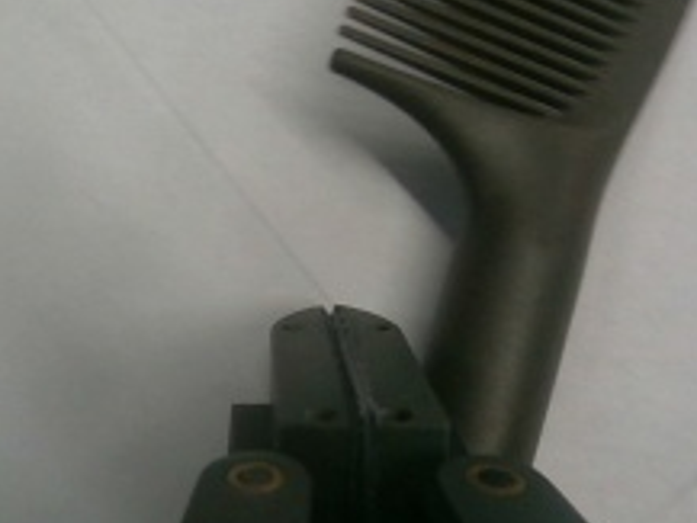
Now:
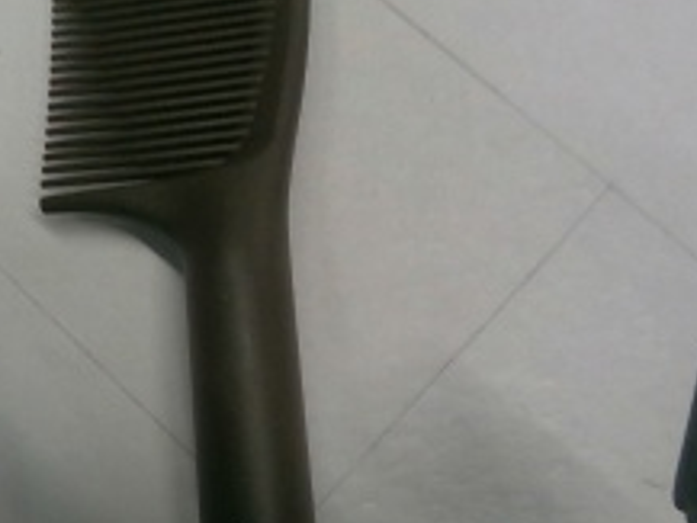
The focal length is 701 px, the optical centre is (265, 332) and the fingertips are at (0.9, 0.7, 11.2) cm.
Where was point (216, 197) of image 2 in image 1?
[532, 152]
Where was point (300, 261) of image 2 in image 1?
[596, 260]
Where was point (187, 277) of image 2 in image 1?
[459, 246]
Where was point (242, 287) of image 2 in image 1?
[527, 274]
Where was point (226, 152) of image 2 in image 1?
[562, 103]
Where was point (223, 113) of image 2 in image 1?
[574, 53]
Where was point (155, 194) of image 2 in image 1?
[466, 113]
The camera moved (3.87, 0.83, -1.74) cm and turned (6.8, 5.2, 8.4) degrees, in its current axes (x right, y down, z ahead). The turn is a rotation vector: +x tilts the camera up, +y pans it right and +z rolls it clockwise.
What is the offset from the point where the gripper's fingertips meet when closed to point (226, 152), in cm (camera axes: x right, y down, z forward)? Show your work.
Same point in image 1: (562, 103)
Lens distortion: small
Corrected for the turn = (562, 103) rotated by (-6.8, -5.2, -8.4) degrees = (453, 164)
Shift in x = 453 - 226 = 227 px
Pixels from centre = 453 - 265 = 188 px
Depth = (focal length · move right - pixels from centre · move ahead) / shift = (701 · 3.87 - 188 · (-1.74)) / 227 = (2712.87 - (-327.12)) / 227 = 3039.99 / 227 = 13.4 cm
Right of the camera = (x - centre x) · depth / focal length = (226 - 265) · 13.4 / 701 = -0.7 cm
Down from the camera = (y - centre y) · depth / focal length = (152 - 332) · 13.4 / 701 = -3.4 cm
From the fingertips = (right, down, depth) - fingertips = (-0.7, -3.4, 13.4) - (0.9, 0.7, 11.2) = (-1.6, -4.1, 2.2) cm
Between the fingers? no
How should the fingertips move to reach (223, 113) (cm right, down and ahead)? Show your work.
Same point in image 1: (574, 53)
Lens distortion: small
Corrected for the turn = (574, 53) rotated by (-6.8, -5.2, -8.4) degrees = (456, 118)
Shift in x = 456 - 223 = 233 px
Pixels from centre = 456 - 265 = 191 px
Depth = (focal length · move right - pixels from centre · move ahead) / shift = (701 · 3.87 - 191 · (-1.74)) / 233 = (2712.87 - (-332.34)) / 233 = 3045.21 / 233 = 13.1 cm
Right of the camera = (x - centre x) · depth / focal length = (223 - 265) · 13.1 / 701 = -0.8 cm
Down from the camera = (y - centre y) · depth / focal length = (113 - 332) · 13.1 / 701 = -4.1 cm
From the fingertips = (right, down, depth) - fingertips = (-0.8, -4.1, 13.1) - (0.9, 0.7, 11.2) = (-1.7, -4.8, 1.9) cm
Between the fingers? no
